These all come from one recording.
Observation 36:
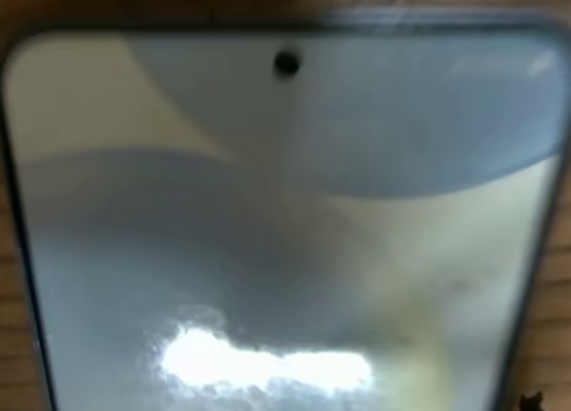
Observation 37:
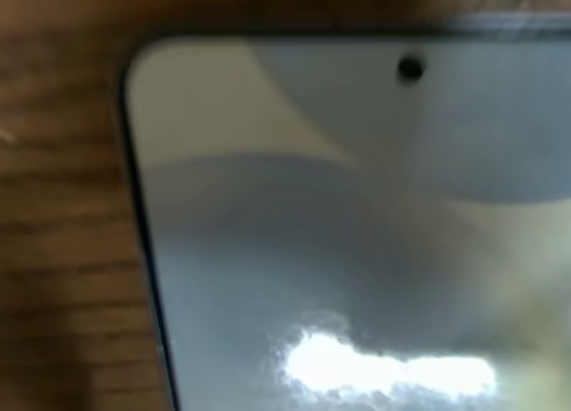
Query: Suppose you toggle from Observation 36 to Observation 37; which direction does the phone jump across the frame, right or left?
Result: Right
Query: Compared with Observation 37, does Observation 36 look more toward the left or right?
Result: Right
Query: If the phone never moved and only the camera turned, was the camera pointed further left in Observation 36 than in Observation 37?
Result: No
